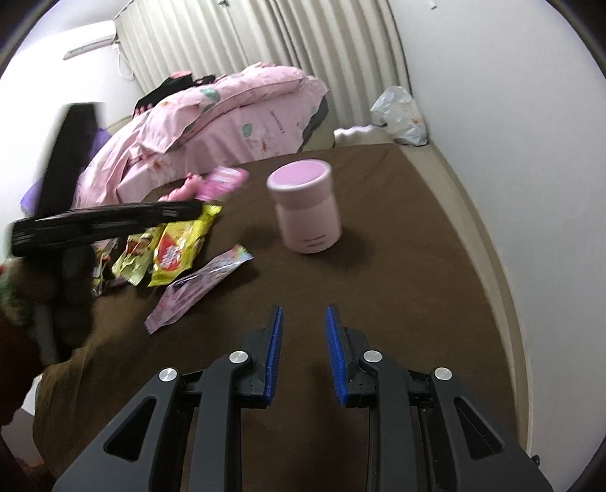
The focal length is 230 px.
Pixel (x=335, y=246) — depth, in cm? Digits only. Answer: 20.3
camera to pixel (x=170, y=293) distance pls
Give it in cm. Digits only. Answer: 18.6
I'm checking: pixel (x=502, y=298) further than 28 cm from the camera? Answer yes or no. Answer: yes
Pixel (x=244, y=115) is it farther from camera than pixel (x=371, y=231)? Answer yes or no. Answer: yes
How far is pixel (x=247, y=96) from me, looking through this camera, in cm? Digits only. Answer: 49.5
